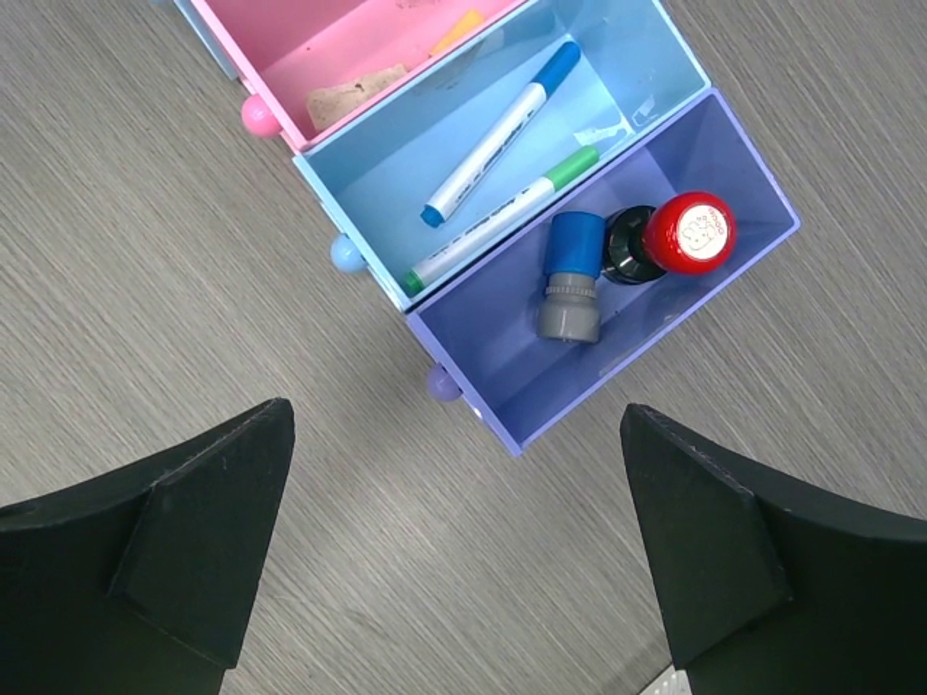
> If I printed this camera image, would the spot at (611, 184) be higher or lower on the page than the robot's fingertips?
In the camera image, the spot at (611, 184) appears higher than the robot's fingertips.
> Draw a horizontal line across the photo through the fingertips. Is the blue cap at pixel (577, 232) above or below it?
The blue cap at pixel (577, 232) appears above the fingertips in the photo.
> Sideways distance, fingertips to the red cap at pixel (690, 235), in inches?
From here, 3.8 in to the right.
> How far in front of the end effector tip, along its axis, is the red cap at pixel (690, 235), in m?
Roughly 0.107 m ahead of the tips.
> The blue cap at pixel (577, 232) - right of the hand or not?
Yes.
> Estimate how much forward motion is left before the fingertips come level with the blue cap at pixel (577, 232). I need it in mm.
142 mm ahead.
